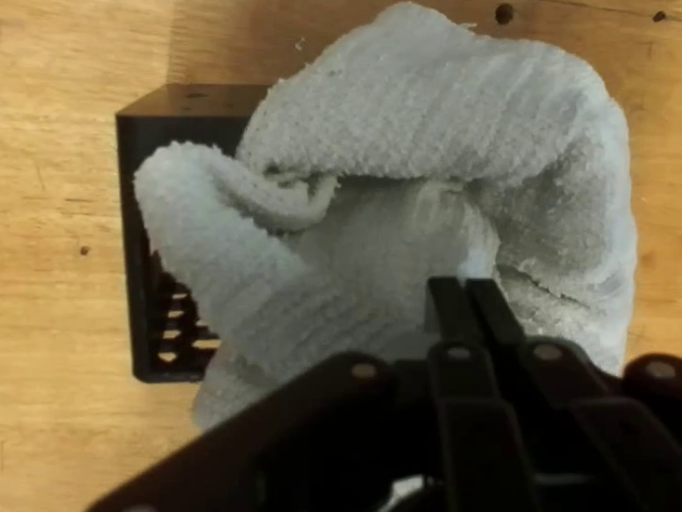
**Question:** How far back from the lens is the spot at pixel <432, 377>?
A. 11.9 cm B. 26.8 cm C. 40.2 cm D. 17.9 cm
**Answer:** A

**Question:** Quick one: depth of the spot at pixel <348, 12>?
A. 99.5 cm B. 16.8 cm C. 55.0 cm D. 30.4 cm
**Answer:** D

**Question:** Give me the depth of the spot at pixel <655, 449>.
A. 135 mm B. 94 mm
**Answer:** B

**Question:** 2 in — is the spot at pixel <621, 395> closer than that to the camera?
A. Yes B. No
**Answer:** B

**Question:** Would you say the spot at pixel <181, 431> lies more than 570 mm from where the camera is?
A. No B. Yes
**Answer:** A

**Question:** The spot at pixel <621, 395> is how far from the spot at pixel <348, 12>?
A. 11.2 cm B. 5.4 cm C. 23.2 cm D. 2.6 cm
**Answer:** C

